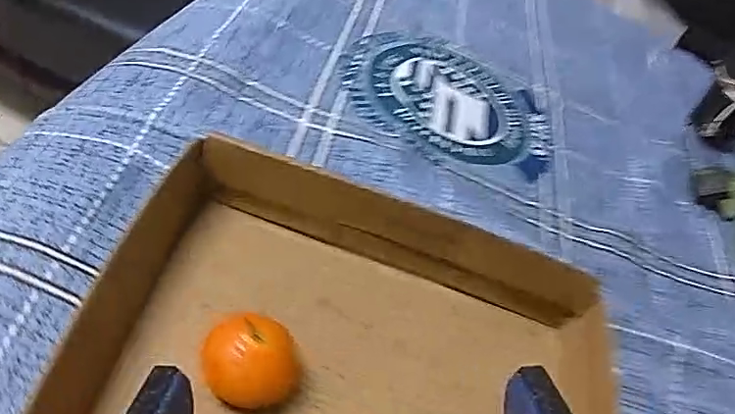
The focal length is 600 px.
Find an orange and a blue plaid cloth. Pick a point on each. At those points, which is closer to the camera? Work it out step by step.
Orange: pixel (246, 356), depth ≈ 20.3 cm
Blue plaid cloth: pixel (529, 118), depth ≈ 42.4 cm
Depths: 20.3 < 42.4
Closer: orange
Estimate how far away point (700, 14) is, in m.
1.15
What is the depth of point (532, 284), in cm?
28.0
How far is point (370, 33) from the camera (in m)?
0.43
